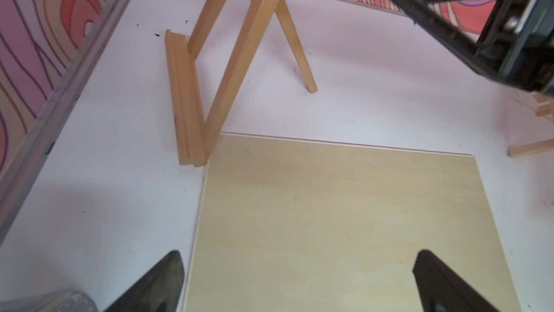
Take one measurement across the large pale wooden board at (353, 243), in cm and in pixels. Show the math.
Physical size ≈ 44.7 cm
Opposite edges: (195, 243), (499, 243)
Size in the image = 499 - 195 = 304 px
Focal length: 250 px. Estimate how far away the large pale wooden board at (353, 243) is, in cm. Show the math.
Depth = focal length * physical size / size in the image = 250 * 44.7 / 304 = 36.8 cm
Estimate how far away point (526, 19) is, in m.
0.12
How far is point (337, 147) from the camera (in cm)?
39.9
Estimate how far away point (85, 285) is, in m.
0.27
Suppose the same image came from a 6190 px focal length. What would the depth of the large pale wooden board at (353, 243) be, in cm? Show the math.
Depth = focal length * physical size / size in the image = 6190 * 44.7 / 304 = 910.2 cm
